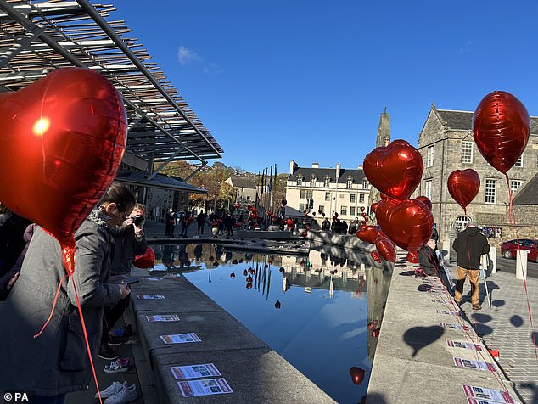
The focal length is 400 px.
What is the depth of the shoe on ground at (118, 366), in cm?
416.4
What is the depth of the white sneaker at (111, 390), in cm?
354.7
